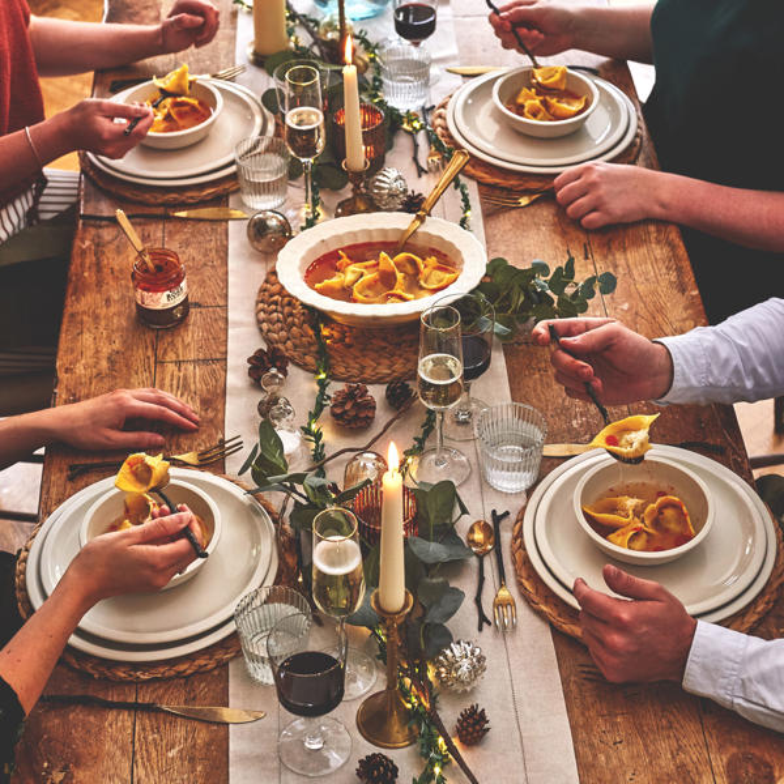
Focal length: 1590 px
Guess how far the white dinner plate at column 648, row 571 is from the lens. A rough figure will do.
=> It's about 72 in away.
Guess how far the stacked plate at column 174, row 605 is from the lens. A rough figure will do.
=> It's about 70 in away.
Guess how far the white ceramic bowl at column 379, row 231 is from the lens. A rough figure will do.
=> It's about 87 in away.
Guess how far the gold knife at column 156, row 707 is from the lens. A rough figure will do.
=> It's about 67 in away.
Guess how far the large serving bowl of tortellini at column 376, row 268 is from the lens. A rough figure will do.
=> It's about 85 in away.
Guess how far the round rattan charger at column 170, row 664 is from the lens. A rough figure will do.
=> It's about 69 in away.
